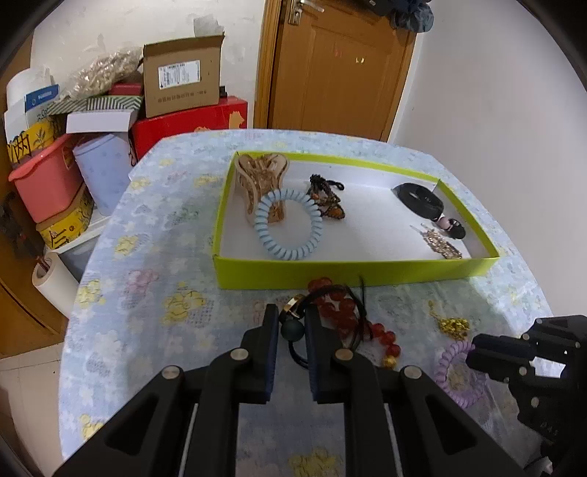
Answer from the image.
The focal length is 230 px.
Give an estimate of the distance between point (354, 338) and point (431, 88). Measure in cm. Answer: around 148.8 cm
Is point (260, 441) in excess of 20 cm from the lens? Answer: no
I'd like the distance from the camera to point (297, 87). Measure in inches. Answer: around 30.6 in
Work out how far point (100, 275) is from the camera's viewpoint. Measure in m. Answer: around 0.137 m
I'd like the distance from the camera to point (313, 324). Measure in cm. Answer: around 9.8 cm
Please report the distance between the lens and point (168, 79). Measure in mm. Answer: around 448 mm
